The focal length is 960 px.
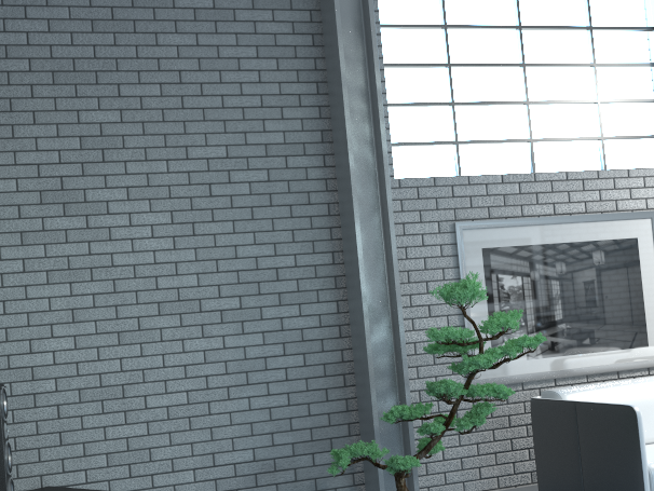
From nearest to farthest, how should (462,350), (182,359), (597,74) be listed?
(462,350) → (182,359) → (597,74)

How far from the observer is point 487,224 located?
19.7ft

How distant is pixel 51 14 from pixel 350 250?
6.87ft

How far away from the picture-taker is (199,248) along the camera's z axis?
210 inches

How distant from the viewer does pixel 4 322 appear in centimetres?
490

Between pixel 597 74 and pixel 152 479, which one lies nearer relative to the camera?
pixel 152 479

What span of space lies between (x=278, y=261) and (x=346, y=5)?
1516 mm

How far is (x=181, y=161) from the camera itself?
536 cm

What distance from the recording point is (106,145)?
5.20 m

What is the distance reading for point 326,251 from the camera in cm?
562

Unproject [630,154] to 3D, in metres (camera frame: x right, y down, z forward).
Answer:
(2.05, -0.61, 6.74)

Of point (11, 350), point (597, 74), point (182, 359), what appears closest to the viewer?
point (11, 350)

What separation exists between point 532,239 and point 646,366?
3.78 ft

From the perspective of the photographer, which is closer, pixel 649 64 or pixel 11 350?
pixel 11 350

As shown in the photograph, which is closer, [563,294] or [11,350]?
[11,350]

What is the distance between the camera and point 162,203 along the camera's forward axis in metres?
5.29

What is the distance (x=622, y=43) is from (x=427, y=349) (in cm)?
325

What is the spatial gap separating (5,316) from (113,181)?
3.07 feet

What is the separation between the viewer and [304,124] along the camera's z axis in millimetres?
5658

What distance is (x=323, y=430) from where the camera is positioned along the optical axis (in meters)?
5.49

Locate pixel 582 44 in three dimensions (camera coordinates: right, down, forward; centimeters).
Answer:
(170, -134, 668)

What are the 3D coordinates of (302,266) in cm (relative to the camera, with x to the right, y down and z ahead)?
(-14, 12, 556)

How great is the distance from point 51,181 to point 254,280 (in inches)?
49.2
